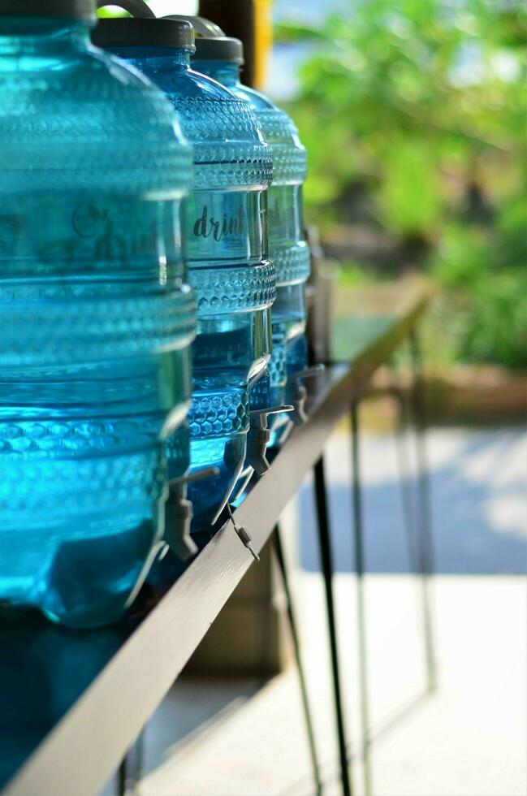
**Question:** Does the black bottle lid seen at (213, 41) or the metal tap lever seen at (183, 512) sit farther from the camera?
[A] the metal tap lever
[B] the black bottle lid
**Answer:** B

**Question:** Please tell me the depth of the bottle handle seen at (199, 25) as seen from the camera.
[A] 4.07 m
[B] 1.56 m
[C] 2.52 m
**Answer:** B

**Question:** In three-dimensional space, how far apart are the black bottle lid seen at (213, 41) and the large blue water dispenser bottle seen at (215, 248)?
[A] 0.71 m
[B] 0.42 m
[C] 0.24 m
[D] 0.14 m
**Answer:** C

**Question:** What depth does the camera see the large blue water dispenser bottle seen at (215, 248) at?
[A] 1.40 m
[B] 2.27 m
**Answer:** A

